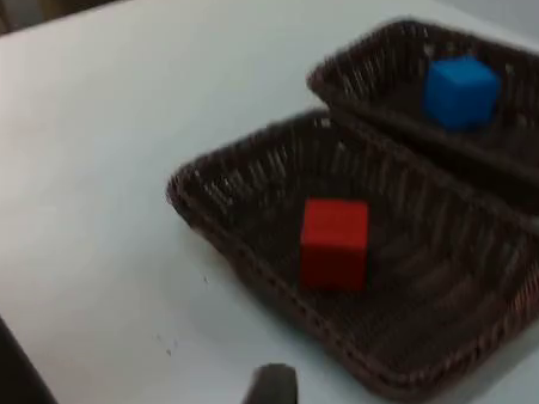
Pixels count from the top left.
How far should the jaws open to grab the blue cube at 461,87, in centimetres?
~7.0 cm
